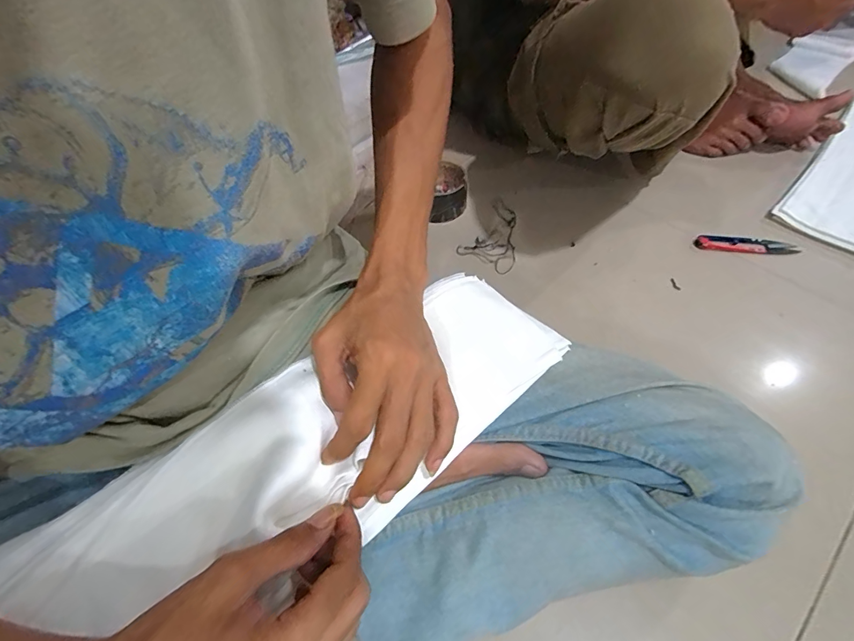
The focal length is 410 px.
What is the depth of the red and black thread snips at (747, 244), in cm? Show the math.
Edge pixels: (693, 241), (800, 249)
Real size ≈ 13.4 cm
Size in pixels = √((800 - 693)² + (249 - 241)²) = 107 px
Distance = focal length · real size / size in pixels = 410 · 13.4 / 107 = 51.3 cm
